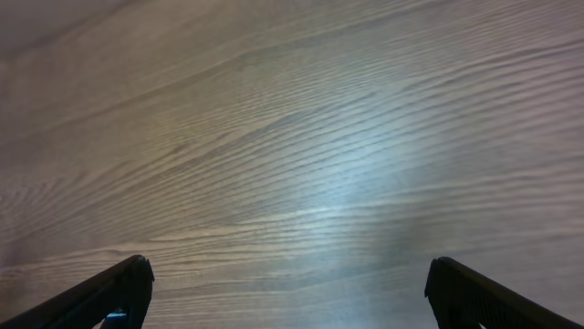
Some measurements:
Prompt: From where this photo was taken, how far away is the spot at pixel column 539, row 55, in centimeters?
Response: 30.5 centimeters, roughly.

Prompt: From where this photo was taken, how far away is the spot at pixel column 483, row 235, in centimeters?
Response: 30.5 centimeters, roughly.

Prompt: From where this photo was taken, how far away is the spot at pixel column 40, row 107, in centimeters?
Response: 50.5 centimeters, roughly.

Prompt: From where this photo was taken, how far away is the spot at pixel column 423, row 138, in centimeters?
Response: 33.0 centimeters, roughly.

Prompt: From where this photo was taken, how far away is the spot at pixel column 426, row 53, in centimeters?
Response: 33.7 centimeters, roughly.

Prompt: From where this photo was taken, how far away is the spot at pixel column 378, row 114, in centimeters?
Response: 34.6 centimeters, roughly.

